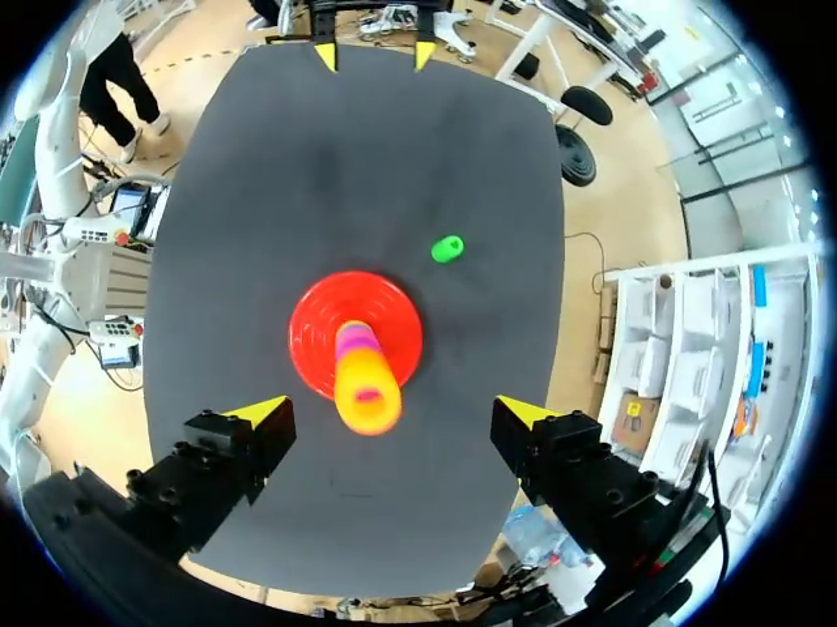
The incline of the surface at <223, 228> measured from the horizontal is 0°.
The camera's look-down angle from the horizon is 77°.
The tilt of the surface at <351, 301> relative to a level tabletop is 3°.
